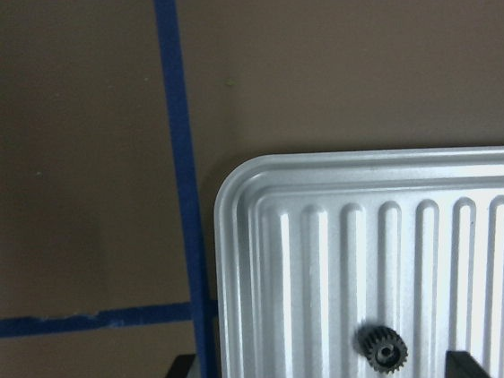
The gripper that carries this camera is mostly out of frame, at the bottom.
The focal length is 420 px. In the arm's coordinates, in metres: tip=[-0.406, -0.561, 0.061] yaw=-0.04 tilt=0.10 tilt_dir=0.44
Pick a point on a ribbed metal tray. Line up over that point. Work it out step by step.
Ribbed metal tray: at (435, 244)
Spot straight below the gripper: (301, 314)
Error right in the image ≈ 0.073 m
Error up in the image ≈ 0.036 m
Image right, in the arm's axes = (cos(yaw), sin(yaw)) = (cos(-0.04), sin(-0.04)) = (0.999, -0.040)
Image up, in the arm's axes = (-sin(yaw), cos(yaw)) = (0.040, 0.999)
Move = error right × image right + error up × image up = 0.073 × (0.999, -0.040) + 0.036 × (0.040, 0.999) = (0.074, 0.033) m
Target = tip + move = (-0.406, -0.561) + (0.074, 0.033) = (-0.332, -0.528) m
Length of the move = √(0.074² + 0.033²) = 0.081 m
Lined up before the move (within 0.02 m)? 0.081 ≥ 0.02, so no
